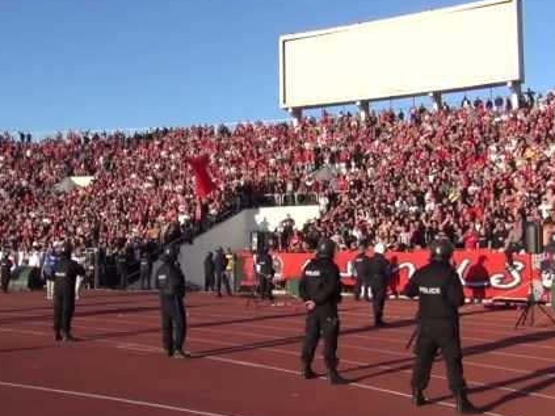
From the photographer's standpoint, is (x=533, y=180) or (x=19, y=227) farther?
(x=19, y=227)

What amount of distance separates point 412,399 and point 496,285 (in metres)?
12.4

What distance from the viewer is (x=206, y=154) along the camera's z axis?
36.7 m

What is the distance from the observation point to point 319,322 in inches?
405

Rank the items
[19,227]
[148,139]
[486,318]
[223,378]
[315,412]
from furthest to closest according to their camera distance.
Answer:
[148,139] > [19,227] > [486,318] > [223,378] > [315,412]

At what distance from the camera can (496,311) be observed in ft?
64.9

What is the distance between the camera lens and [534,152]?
85.2 ft

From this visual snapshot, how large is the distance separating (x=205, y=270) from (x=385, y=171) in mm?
7746

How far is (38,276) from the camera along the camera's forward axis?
29829 millimetres

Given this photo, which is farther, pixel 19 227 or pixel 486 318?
pixel 19 227

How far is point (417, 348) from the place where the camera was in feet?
28.5

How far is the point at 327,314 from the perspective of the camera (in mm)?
10288

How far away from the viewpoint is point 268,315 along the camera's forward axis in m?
19.4

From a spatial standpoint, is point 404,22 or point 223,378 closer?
point 223,378

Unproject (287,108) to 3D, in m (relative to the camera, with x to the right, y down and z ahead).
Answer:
(0.52, -4.99, 38.80)

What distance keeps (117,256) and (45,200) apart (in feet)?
31.1

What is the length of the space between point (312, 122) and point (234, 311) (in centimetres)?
1729

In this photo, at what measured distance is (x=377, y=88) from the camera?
120ft

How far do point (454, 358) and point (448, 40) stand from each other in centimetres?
2856

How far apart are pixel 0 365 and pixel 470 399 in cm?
680

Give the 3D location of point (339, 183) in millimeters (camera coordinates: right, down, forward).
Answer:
(2407, -978, 30545)

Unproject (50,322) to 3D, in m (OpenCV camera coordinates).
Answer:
(-5.33, 2.68, 17.95)

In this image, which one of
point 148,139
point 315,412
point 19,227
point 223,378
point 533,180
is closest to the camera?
point 315,412
